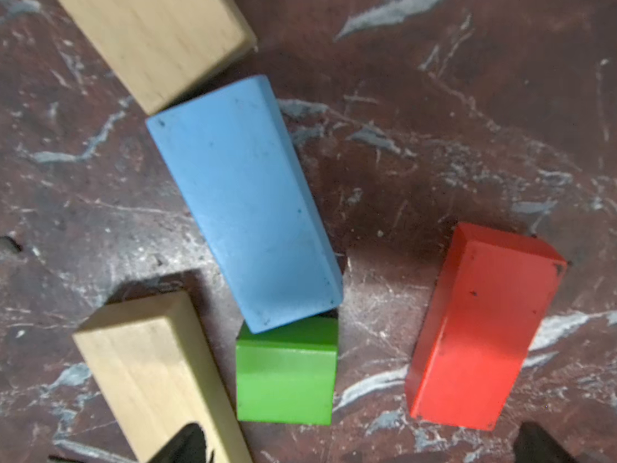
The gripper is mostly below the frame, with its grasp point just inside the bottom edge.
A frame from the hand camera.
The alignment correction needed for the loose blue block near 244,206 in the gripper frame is 3.0 cm to the left and 5.0 cm up.
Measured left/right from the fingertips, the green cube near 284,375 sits 2.4 cm to the left.
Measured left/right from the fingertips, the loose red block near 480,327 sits 3.5 cm to the right.
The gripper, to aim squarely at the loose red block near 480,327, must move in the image up.
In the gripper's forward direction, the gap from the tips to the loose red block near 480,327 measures 2.5 cm.
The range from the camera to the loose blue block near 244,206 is 9.5 cm.
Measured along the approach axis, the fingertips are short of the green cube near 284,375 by 2.1 cm.
